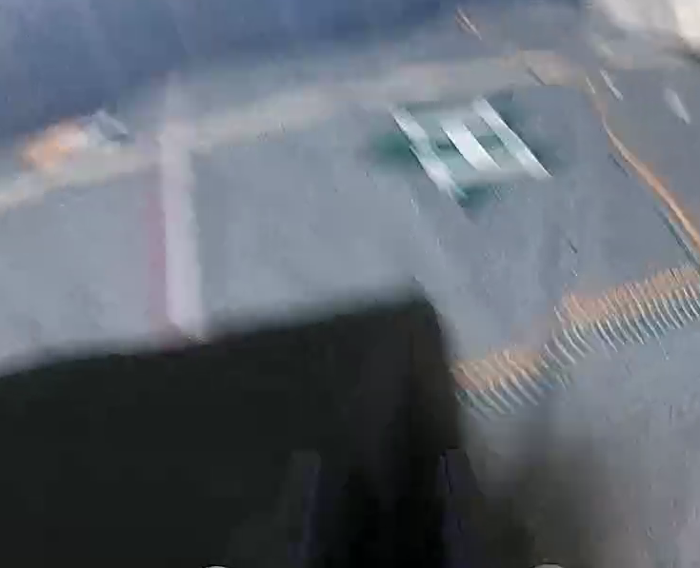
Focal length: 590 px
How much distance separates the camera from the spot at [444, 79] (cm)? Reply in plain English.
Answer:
Seen from the camera, the spot at [444, 79] lies at a depth of 35.8 centimeters.
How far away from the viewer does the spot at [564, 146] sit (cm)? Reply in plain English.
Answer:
From where the picture was taken, the spot at [564, 146] is about 29.0 centimeters away.
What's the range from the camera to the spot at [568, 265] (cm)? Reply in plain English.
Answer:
Relative to the camera, the spot at [568, 265] sits at a depth of 23.3 centimeters.
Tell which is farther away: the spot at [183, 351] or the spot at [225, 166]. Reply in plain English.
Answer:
Between the spot at [183, 351] and the spot at [225, 166], the greater distance from the camera belongs to the spot at [225, 166].
